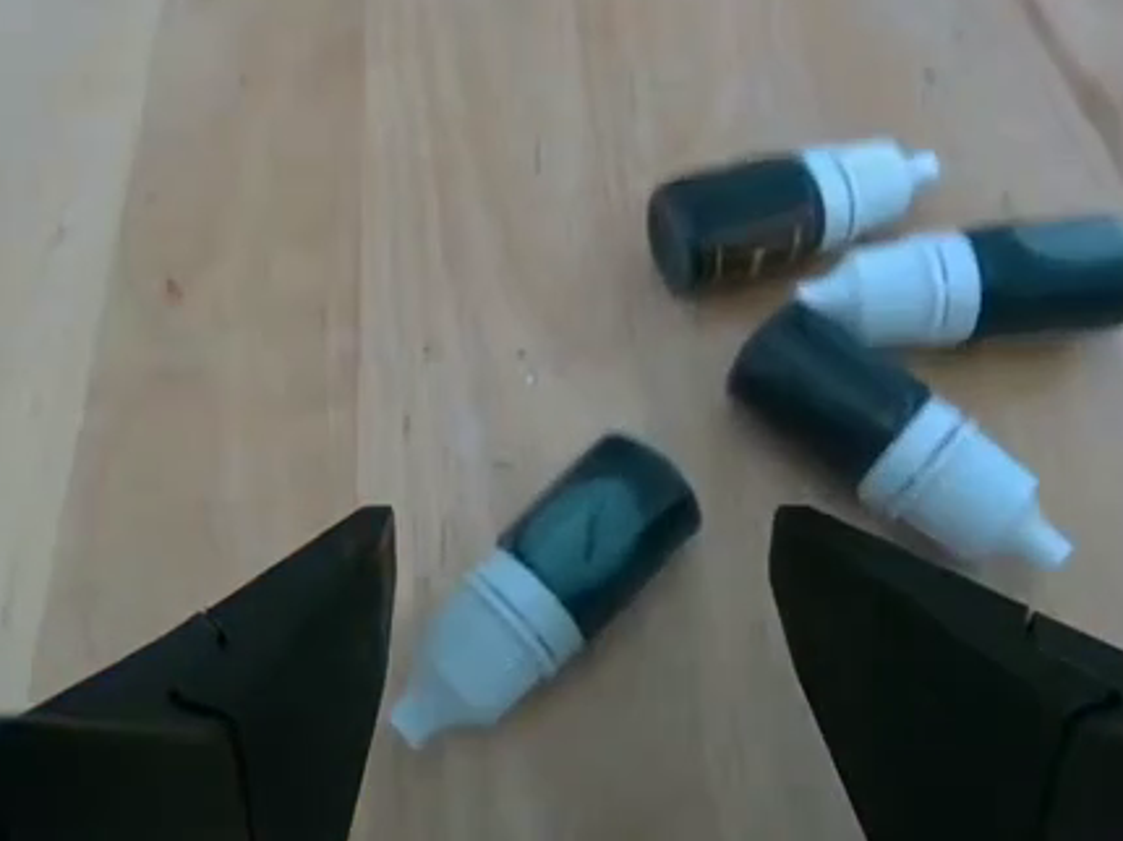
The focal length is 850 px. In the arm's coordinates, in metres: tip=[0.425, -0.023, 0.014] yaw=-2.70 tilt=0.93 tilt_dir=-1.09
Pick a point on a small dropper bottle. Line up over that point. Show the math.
Small dropper bottle: pixel (933, 474)
Going straight down, the gripper lands at: (581, 534)
Offset right in the image: about 0.049 m
Offset up in the image: about 0.009 m
Image right, in the arm's axes = (cos(yaw), sin(yaw)) = (cos(-2.70), sin(-2.70)) = (-0.904, -0.427)
Image up, in the arm's axes = (-sin(yaw), cos(yaw)) = (0.427, -0.904)
Move = offset right * image right + offset up * image up = 0.049 * (-0.904, -0.427) + 0.009 * (0.427, -0.904) = (-0.040, -0.029) m
Goal = tip + move = (0.425, -0.023) + (-0.040, -0.029) = (0.385, -0.052) m
Distance to move = sqrt((-0.040)^2 + (-0.029)^2) = 0.049 m
Already lined up (within 0.02 m)? 0.049 >= 0.02, so no
